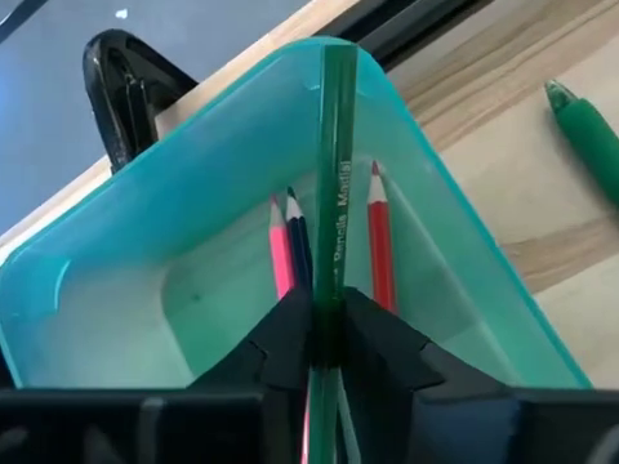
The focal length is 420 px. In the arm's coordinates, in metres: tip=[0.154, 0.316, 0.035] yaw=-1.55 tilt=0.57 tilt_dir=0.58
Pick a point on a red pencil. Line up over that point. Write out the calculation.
Red pencil: at (378, 239)
Where the gripper would land: (361, 302)
Offset right in the image ≈ 0.007 m
Offset up in the image ≈ 0.024 m
Image right, in the arm's axes = (cos(yaw), sin(yaw)) = (cos(-1.55), sin(-1.55)) = (0.021, -1.000)
Image up, in the arm's axes = (-sin(yaw), cos(yaw)) = (1.000, 0.021)
Move = offset right × image right + offset up × image up = 0.007 × (0.021, -1.000) + 0.024 × (1.000, 0.021) = (0.024, -0.006) m
Target = tip + move = (0.154, 0.316) + (0.024, -0.006) = (0.178, 0.310) m
Length of the move = √(0.024² + (-0.006)²) = 0.025 m
Already lined up (within 0.02 m)? 0.025 ≥ 0.02, so no
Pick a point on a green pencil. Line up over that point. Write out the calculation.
Green pencil: at (334, 182)
Where the gripper would land: (361, 302)
Offset right in the image ≈ 0.009 m, ignoring height (the point only appears left of the landing spot because of the viewpoint)
Offset up in the image ≈ 0.027 m
Image right, in the arm's axes = (cos(yaw), sin(yaw)) = (cos(-1.55), sin(-1.55)) = (0.021, -1.000)
Image up, in the arm's axes = (-sin(yaw), cos(yaw)) = (1.000, 0.021)
Move = offset right × image right + offset up × image up = 0.009 × (0.021, -1.000) + 0.027 × (1.000, 0.021) = (0.027, -0.008) m
Target = tip + move = (0.154, 0.316) + (0.027, -0.008) = (0.181, 0.308) m
Length of the move = √(0.027² + (-0.008)²) = 0.028 m
Already lined up (within 0.02 m)? 0.028 ≥ 0.02, so no
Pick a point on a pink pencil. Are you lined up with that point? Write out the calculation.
Pink pencil: at (283, 259)
Where the gripper would land: (361, 302)
Offset right in the image ≈ -0.028 m
Offset up in the image ≈ 0.017 m
Image right, in the arm's axes = (cos(yaw), sin(yaw)) = (cos(-1.55), sin(-1.55)) = (0.021, -1.000)
Image up, in the arm's axes = (-sin(yaw), cos(yaw)) = (1.000, 0.021)
Move = offset right × image right + offset up × image up = -0.028 × (0.021, -1.000) + 0.017 × (1.000, 0.021) = (0.016, 0.028) m
Target = tip + move = (0.154, 0.316) + (0.016, 0.028) = (0.170, 0.344) m
Length of the move = √(0.016² + 0.028²) = 0.032 m
Lined up (within 0.02 m)? 0.032 ≥ 0.02, so no
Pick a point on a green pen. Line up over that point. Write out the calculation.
Green pen: at (618, 169)
Where the gripper would land: (361, 302)
Offset right in the image ≈ 0.082 m
Offset up in the image ≈ 0.042 m
Image right, in the arm's axes = (cos(yaw), sin(yaw)) = (cos(-1.55), sin(-1.55)) = (0.021, -1.000)
Image up, in the arm's axes = (-sin(yaw), cos(yaw)) = (1.000, 0.021)
Move = offset right × image right + offset up × image up = 0.082 × (0.021, -1.000) + 0.042 × (1.000, 0.021) = (0.044, -0.081) m
Target = tip + move = (0.154, 0.316) + (0.044, -0.081) = (0.198, 0.235) m
Length of the move = √(0.044² + (-0.081)²) = 0.092 m
Already lined up (within 0.02 m)? 0.092 ≥ 0.02, so no
